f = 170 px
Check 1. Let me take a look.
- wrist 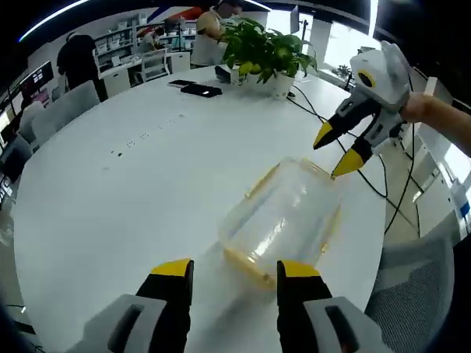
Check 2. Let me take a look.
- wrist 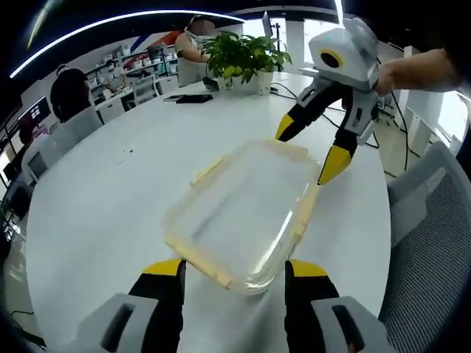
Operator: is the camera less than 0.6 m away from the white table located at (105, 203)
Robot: Yes
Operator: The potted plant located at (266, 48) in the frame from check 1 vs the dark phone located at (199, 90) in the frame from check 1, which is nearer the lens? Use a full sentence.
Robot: Of the potted plant located at (266, 48) in the frame from check 1 and the dark phone located at (199, 90) in the frame from check 1, the shallower in depth is the potted plant.
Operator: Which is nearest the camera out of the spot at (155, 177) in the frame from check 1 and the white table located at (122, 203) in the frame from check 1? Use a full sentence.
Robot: Between the spot at (155, 177) in the frame from check 1 and the white table located at (122, 203) in the frame from check 1, the one closer to the camera is the white table located at (122, 203) in the frame from check 1.
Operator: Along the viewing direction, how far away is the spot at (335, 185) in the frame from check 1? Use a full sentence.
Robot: The spot at (335, 185) in the frame from check 1 has a depth from the camera of 0.311 m.
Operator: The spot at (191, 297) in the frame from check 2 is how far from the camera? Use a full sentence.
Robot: The estimated depth of the spot at (191, 297) in the frame from check 2 from the camera is 0.134 m.
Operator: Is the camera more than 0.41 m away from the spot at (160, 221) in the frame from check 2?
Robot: No
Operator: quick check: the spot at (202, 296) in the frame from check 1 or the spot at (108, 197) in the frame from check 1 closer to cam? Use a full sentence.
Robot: Between the spot at (202, 296) in the frame from check 1 and the spot at (108, 197) in the frame from check 1, the one closer to the camera is the spot at (202, 296) in the frame from check 1.
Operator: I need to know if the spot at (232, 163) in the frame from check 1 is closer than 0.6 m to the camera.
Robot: Yes
